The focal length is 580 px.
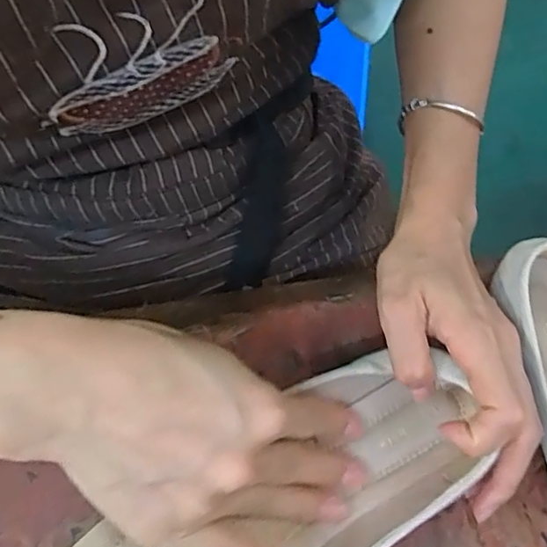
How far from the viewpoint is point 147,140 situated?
0.32 metres

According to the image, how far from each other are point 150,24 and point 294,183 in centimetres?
18.6

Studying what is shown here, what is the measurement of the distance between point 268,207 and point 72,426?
7.47 inches

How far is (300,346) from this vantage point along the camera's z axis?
34.4cm

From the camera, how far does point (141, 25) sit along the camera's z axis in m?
0.21

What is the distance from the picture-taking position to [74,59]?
0.21 m

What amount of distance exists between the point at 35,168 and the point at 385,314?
0.628 ft

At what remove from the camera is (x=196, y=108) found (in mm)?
313

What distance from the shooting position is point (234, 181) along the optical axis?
37.1 cm

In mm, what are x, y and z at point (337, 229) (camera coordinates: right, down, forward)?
(50, -34, 419)

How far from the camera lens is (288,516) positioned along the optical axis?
289mm

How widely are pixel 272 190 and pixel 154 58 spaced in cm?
16.0

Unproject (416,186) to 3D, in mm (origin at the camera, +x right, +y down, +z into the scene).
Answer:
(83, -51, 317)

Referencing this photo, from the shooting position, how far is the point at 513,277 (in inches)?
11.69

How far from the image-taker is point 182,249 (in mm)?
369

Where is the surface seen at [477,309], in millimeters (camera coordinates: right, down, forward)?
(103, 17, 276)
